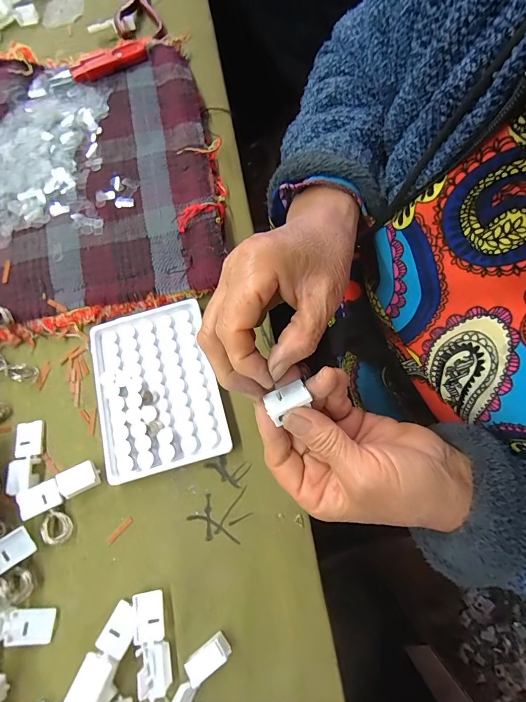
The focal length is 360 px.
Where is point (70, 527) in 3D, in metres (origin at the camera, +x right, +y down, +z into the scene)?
(-0.139, 0.127, 0.259)

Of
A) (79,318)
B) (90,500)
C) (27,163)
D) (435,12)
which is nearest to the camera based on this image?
(435,12)

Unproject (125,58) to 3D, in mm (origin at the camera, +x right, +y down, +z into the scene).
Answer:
(-150, -320, 393)

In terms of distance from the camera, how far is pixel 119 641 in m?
0.229

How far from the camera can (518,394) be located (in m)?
0.218

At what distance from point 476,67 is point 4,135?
0.417 metres

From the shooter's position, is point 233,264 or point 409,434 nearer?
point 233,264

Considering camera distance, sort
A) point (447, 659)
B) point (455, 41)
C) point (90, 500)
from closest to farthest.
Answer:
point (455, 41), point (90, 500), point (447, 659)

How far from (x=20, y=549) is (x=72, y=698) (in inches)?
3.72

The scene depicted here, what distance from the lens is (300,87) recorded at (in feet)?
2.409

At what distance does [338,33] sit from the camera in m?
0.302

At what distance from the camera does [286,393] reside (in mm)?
218

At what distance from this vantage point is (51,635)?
0.787 ft

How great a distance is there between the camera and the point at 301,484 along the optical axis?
0.225m

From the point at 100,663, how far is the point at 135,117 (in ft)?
1.497

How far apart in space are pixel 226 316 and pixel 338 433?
0.093m

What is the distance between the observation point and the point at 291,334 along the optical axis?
0.203 m

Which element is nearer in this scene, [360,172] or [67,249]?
[360,172]

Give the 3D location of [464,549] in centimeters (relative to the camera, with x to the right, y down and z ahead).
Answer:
(11.1, 10.9, 19.7)

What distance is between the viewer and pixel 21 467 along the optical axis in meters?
0.271

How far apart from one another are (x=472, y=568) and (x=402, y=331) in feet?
0.522

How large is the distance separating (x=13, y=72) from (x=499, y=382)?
1.789 ft

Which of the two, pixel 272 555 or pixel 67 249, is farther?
pixel 67 249
